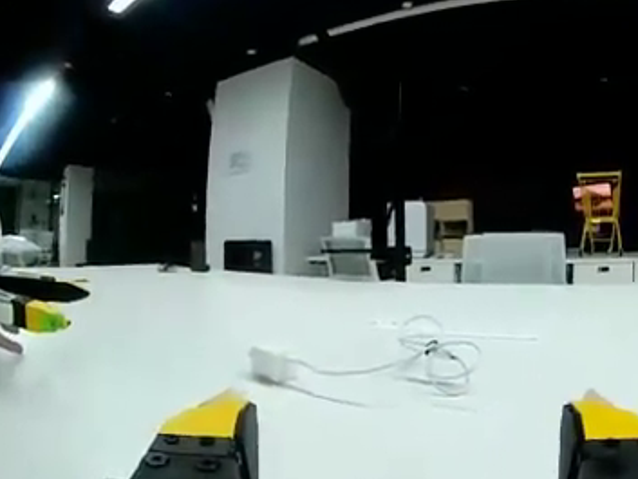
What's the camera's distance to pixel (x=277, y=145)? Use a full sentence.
From the viewpoint of this photo, pixel (x=277, y=145) is 3.17 metres away.
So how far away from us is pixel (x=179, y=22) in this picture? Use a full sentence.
Pixel (x=179, y=22) lies at roughly 2.76 metres from the camera.
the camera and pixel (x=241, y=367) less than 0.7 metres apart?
yep
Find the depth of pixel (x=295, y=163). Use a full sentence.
The distance from the camera to pixel (x=295, y=163) is 3.24 metres.
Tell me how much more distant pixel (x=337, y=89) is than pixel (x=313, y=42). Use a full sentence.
Pixel (x=337, y=89) is more remote from the camera than pixel (x=313, y=42) by 0.65 metres.
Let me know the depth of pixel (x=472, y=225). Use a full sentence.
Relative to the camera, pixel (x=472, y=225) sits at a depth of 3.19 metres.
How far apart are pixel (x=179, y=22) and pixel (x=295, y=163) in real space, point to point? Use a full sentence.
Between pixel (x=179, y=22) and pixel (x=295, y=163), the distance is 1.65 metres.
